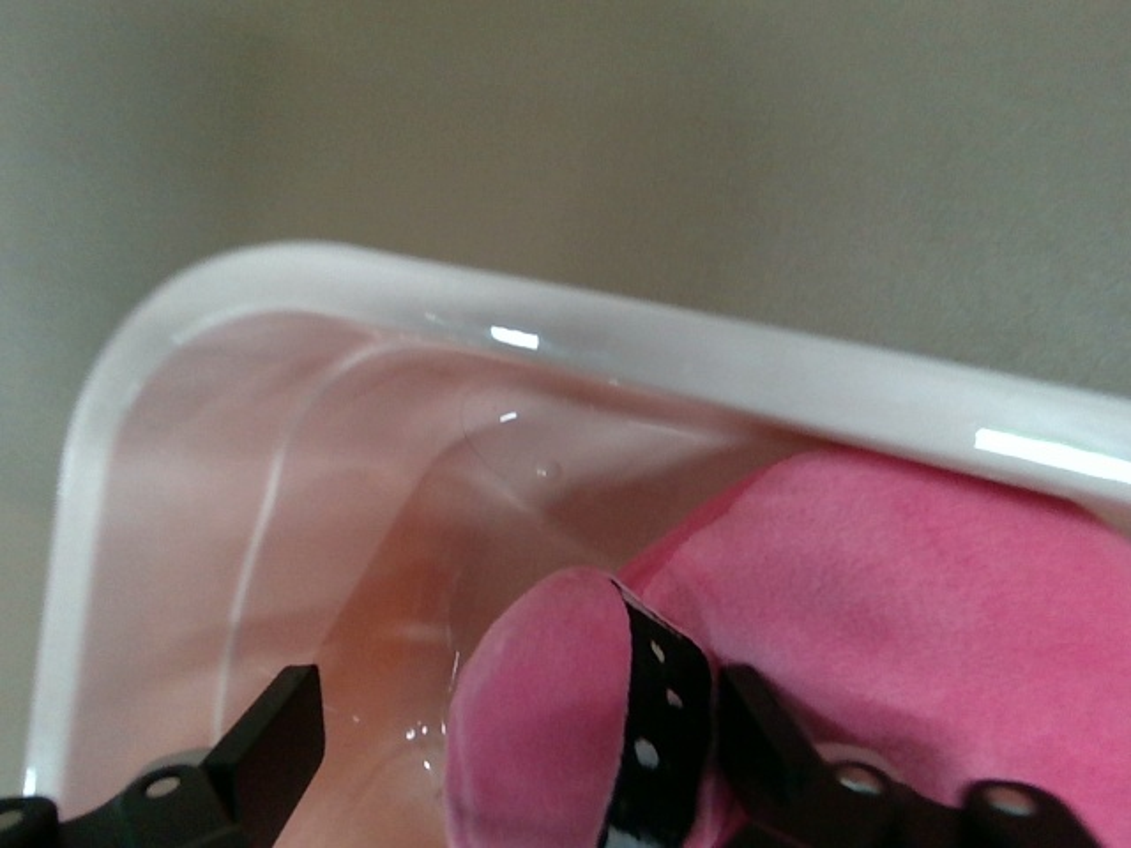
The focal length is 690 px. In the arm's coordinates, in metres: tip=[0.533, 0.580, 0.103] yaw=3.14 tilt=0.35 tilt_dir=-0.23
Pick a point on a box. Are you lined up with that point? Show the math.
Box: at (336, 449)
Spot straight below the gripper: (524, 675)
Error right in the image ~ -0.068 m
Error up in the image ~ 0.052 m
Image right, in the arm's axes = (cos(yaw), sin(yaw)) = (cos(3.14), sin(3.14)) = (-1.000, 0.002)
Image up, in the arm's axes = (-sin(yaw), cos(yaw)) = (-0.002, -1.000)
Move = error right * image right + error up * image up = -0.068 * (-1.000, 0.002) + 0.052 * (-0.002, -1.000) = (0.068, -0.052) m
Target = tip + move = (0.533, 0.580) + (0.068, -0.052) = (0.601, 0.528) m
Length of the move = sqrt(0.068**2 + (-0.052)**2) = 0.086 m
Lined up (within 0.02 m)? 0.086 >= 0.02, so no
